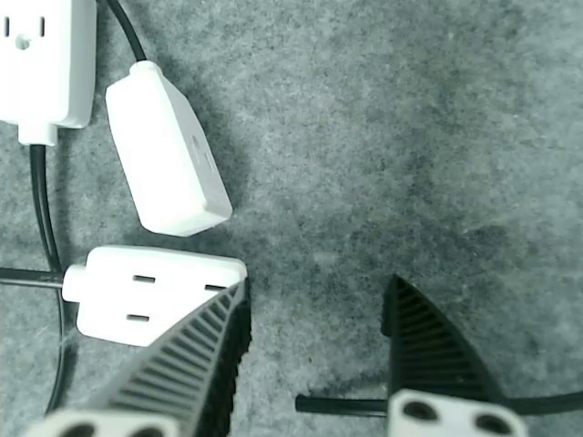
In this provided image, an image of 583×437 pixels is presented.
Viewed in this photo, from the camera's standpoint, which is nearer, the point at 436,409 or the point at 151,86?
the point at 436,409

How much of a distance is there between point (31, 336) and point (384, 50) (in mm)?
166

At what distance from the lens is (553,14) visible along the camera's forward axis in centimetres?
15.0

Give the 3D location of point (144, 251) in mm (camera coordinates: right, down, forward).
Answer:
(-46, 10, 129)

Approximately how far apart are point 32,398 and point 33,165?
85mm

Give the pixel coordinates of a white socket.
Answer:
[156, 294]

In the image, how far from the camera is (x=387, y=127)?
150 mm

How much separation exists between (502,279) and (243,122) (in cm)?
10.9

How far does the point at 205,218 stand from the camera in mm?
125

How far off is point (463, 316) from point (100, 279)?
12.3 cm

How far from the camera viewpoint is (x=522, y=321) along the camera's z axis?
0.482 feet

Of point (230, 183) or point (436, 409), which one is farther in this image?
point (230, 183)

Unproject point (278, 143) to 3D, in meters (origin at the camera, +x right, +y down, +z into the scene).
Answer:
(-0.004, -0.028, 0.150)

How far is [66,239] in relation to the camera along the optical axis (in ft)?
0.495

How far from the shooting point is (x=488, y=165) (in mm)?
149

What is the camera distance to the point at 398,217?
0.149 m

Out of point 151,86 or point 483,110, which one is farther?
point 483,110

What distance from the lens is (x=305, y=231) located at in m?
0.149
